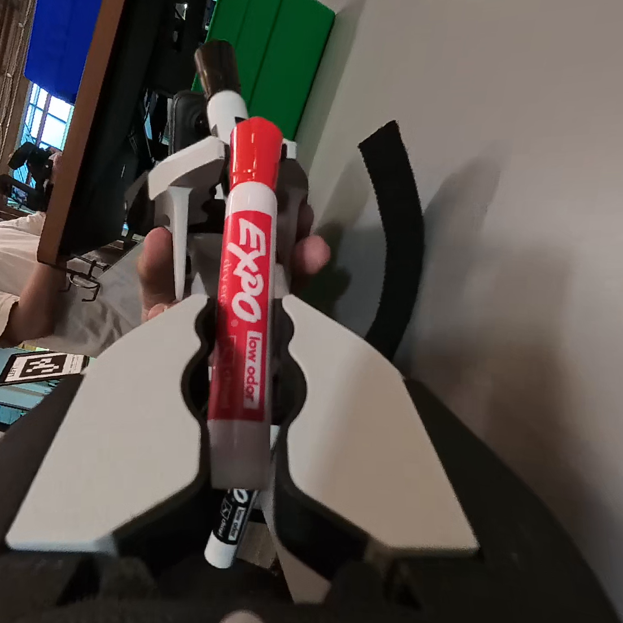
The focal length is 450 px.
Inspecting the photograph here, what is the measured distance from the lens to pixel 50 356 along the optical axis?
1644 mm

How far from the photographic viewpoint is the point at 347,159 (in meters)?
0.289

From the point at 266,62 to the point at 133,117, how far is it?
435 millimetres

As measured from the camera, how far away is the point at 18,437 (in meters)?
0.073

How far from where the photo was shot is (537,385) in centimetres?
12.0

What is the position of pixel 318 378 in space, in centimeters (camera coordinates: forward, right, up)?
(9.7, 0.1, -1.4)

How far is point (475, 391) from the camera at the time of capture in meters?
0.137

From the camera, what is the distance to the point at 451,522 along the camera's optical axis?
0.233ft

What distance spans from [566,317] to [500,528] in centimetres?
6.5

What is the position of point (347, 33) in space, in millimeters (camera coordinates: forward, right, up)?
(372, 24, 217)

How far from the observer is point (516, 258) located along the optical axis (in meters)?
0.139

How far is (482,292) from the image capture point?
0.485ft

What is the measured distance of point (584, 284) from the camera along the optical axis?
11.8cm

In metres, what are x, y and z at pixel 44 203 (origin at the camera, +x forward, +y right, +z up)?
(0.793, -0.504, 0.202)
